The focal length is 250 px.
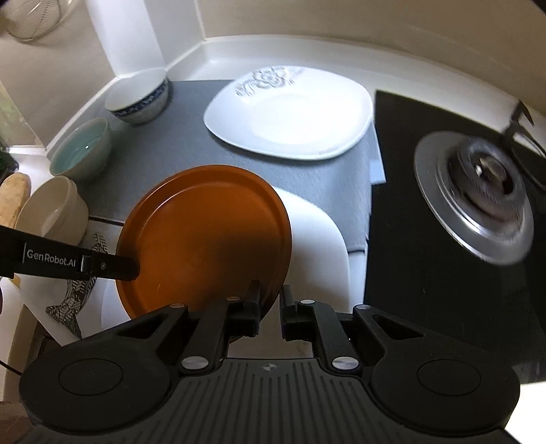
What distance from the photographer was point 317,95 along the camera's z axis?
344mm

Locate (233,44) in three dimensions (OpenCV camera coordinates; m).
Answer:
(-0.076, -0.393, 0.442)

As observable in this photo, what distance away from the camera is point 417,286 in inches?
8.17

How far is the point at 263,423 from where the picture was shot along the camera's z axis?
0.038 m

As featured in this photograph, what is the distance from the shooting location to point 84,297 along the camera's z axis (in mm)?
223

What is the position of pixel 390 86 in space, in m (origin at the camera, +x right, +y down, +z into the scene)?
(0.226, -0.262, 0.382)

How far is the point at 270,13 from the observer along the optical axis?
376 millimetres

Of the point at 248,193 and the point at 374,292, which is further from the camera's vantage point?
the point at 374,292

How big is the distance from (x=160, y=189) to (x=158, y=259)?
5.4 centimetres

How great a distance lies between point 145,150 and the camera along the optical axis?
34.0 cm

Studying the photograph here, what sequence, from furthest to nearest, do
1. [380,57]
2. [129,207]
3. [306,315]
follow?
[380,57] > [129,207] > [306,315]

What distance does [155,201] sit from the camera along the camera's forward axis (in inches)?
7.27

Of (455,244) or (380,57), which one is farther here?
(380,57)

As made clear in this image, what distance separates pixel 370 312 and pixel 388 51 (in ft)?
1.656

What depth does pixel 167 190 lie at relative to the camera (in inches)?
7.29

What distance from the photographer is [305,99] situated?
346 millimetres

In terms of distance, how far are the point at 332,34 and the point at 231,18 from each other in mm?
214

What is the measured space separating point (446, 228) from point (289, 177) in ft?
0.613

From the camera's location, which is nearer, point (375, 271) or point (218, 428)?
point (218, 428)

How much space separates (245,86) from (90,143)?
281 millimetres

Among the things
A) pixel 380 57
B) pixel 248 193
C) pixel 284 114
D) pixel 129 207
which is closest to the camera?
pixel 248 193

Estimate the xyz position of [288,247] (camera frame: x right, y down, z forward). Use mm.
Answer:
(11, 11, 147)

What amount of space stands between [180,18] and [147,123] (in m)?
0.223
